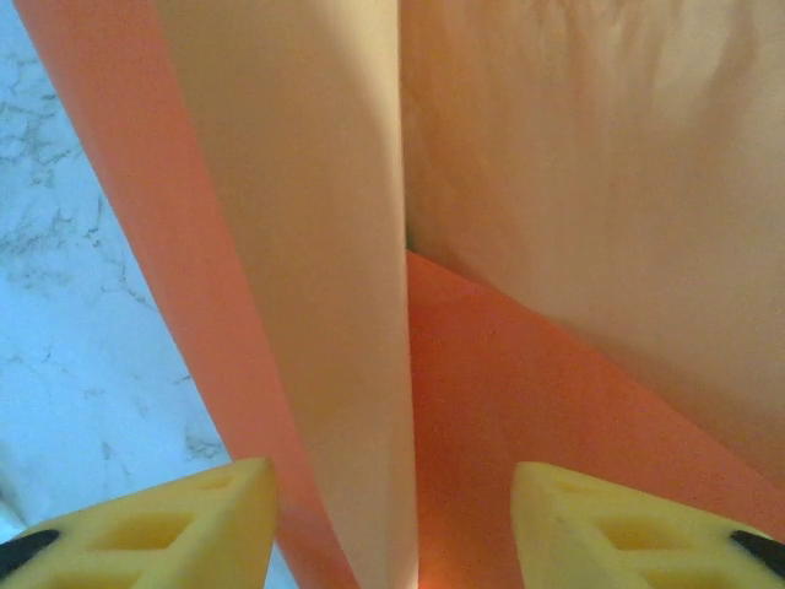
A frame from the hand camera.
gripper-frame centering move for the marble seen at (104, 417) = Left 18 centimetres, then down 11 centimetres.
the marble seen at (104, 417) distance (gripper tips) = 27 centimetres.
